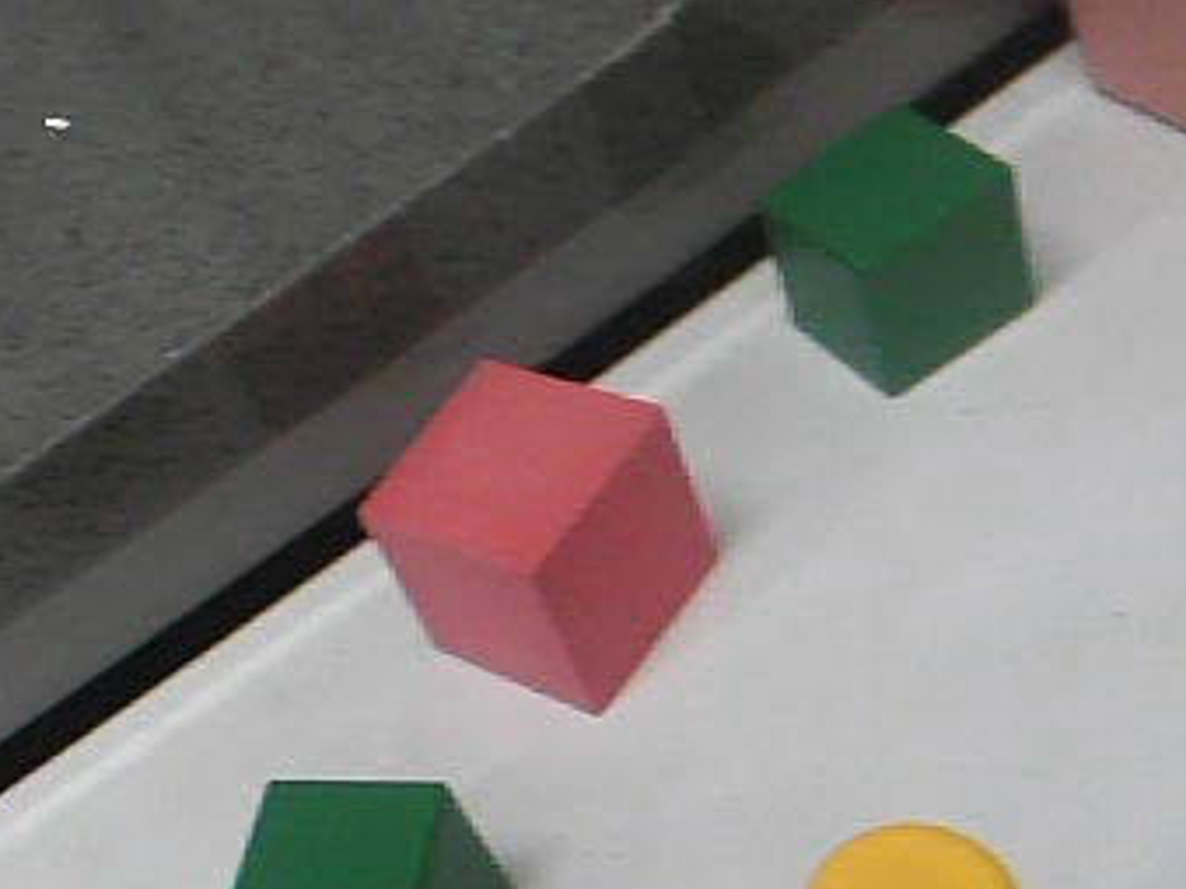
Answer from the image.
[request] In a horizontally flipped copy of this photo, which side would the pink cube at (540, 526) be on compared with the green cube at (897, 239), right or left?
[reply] right
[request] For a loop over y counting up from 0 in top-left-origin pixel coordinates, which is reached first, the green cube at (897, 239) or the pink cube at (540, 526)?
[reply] the green cube
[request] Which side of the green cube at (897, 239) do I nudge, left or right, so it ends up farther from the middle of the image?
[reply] left
